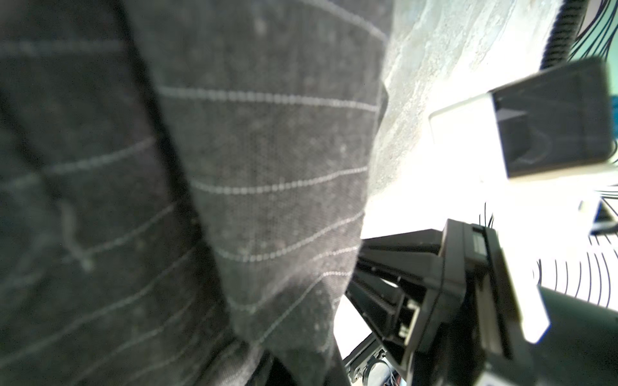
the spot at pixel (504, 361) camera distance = 7.1 cm
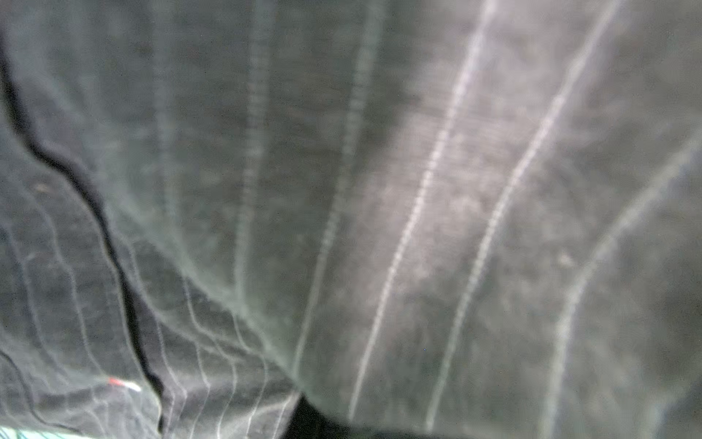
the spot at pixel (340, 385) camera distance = 6.5 cm
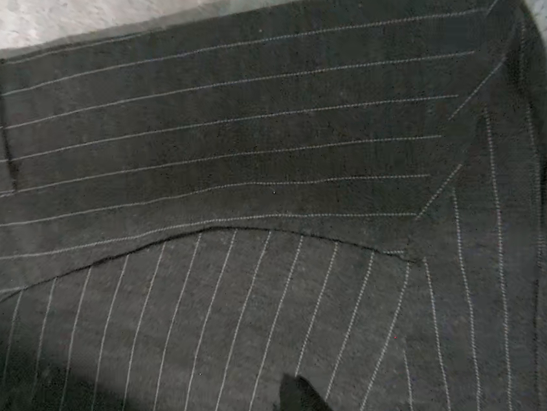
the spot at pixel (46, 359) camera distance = 15.9 cm
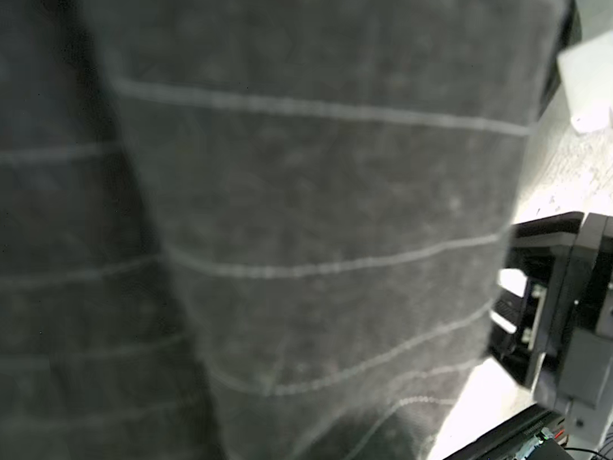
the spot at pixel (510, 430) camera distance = 38.1 cm
